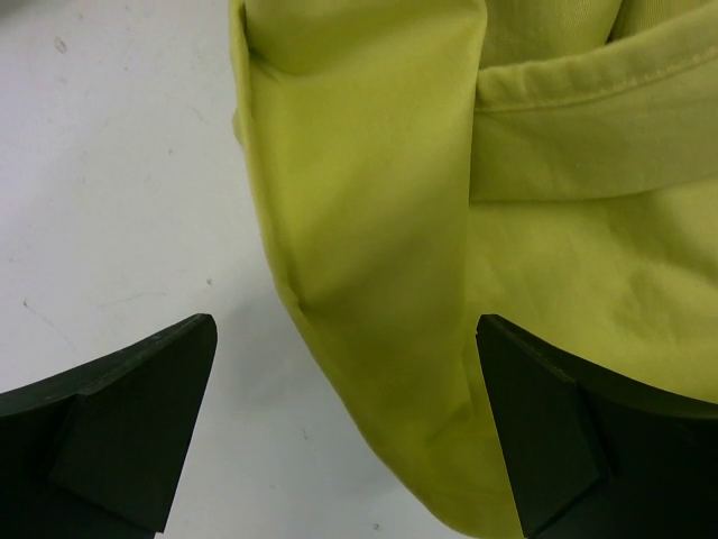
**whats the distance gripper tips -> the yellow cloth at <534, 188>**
0.077 m

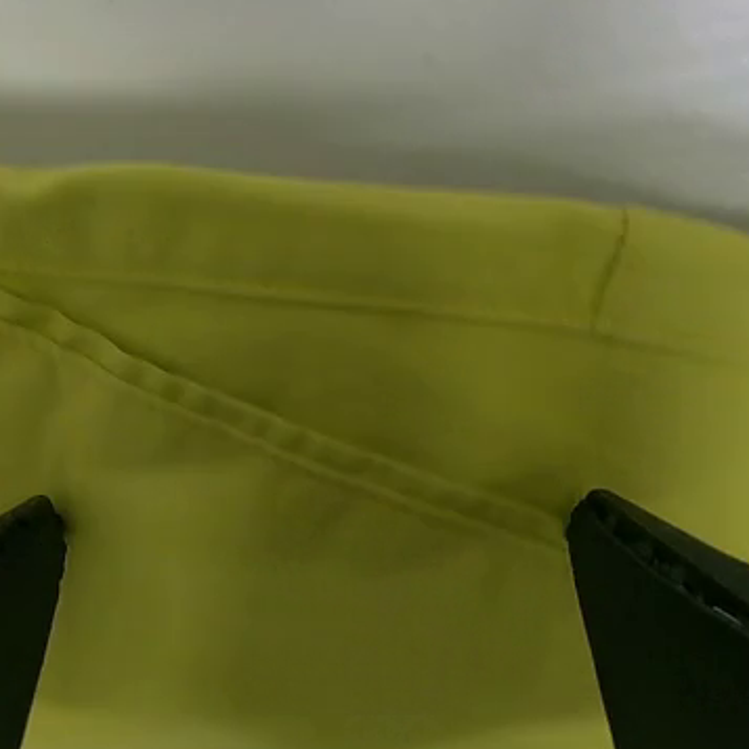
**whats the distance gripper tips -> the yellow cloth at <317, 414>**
0.018 m

